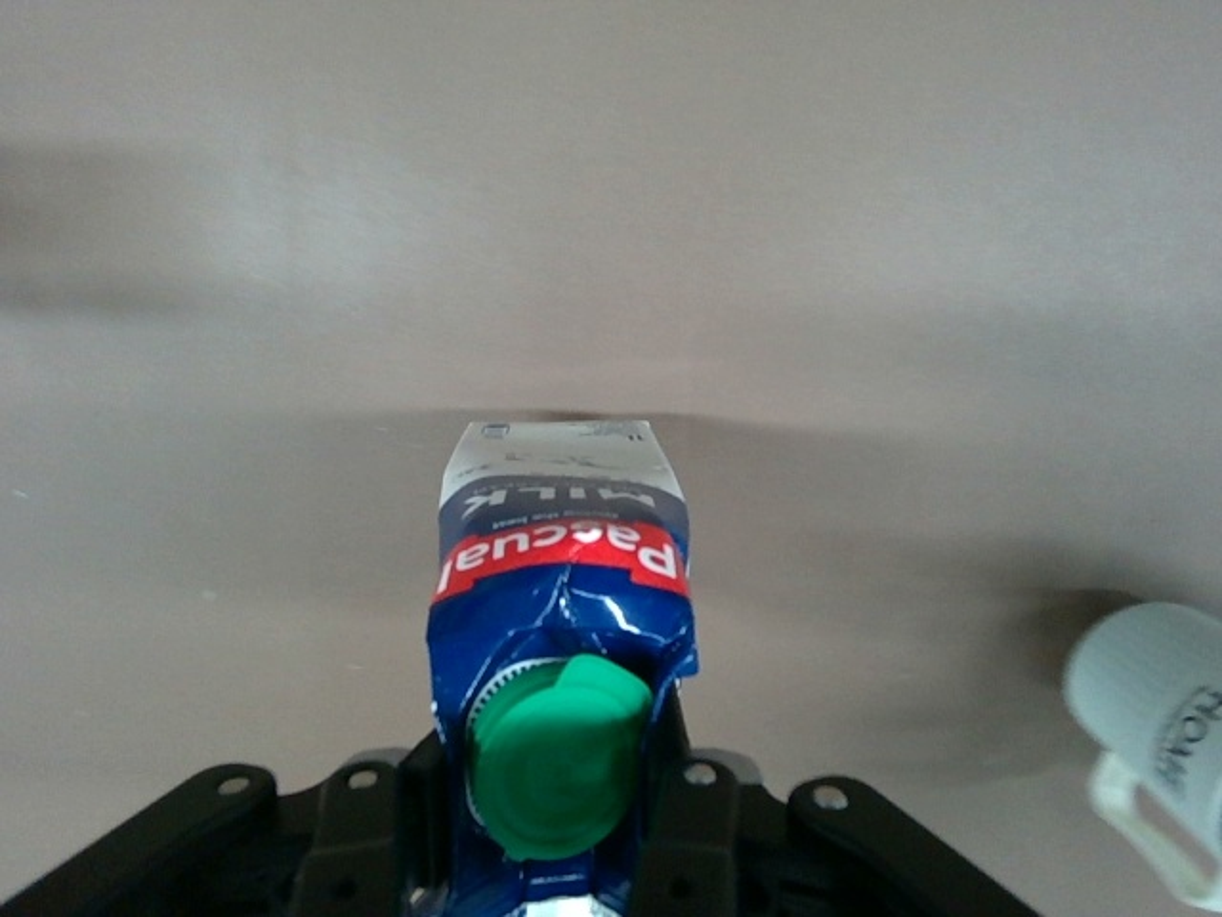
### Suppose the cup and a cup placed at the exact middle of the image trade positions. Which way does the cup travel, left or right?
right

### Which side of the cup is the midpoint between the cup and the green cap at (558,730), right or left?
left

